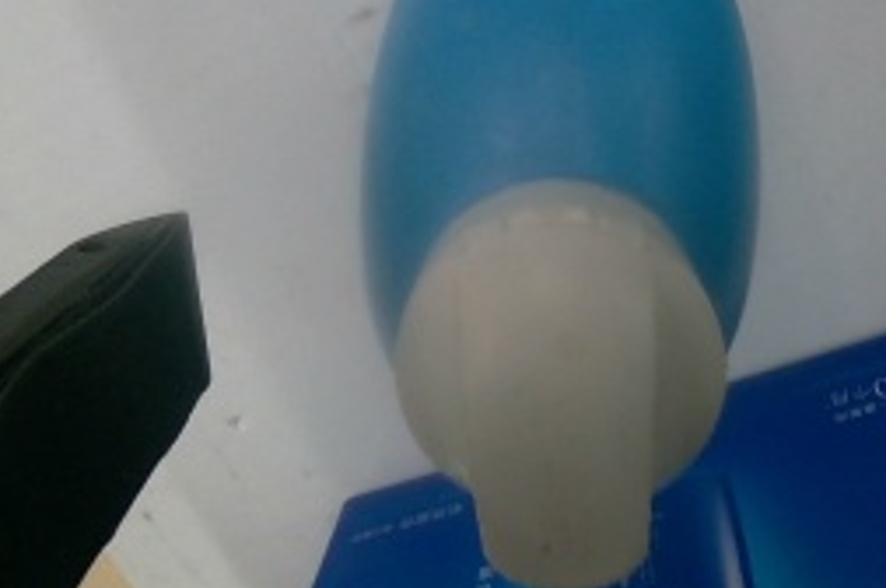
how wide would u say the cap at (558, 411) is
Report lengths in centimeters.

Just about 3 centimeters.

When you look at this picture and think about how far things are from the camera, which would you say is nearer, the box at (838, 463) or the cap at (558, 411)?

The closer one is the cap.

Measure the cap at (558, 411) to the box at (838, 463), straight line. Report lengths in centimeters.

approx 20 centimeters

